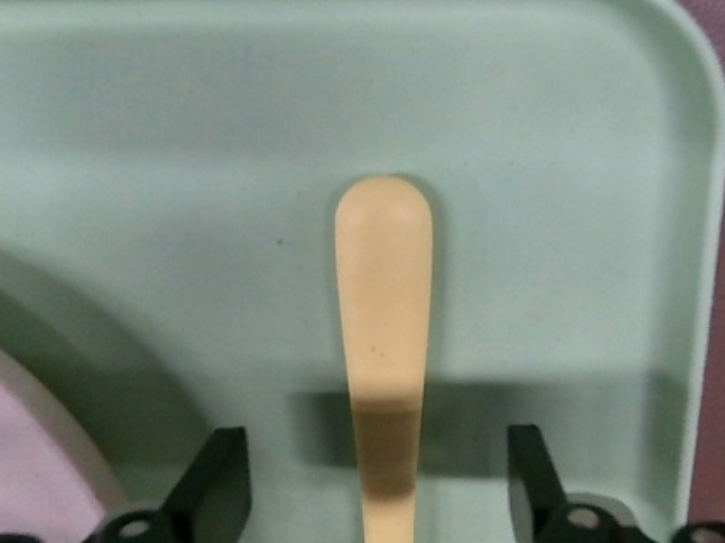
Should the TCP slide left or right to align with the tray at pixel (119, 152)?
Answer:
Left!
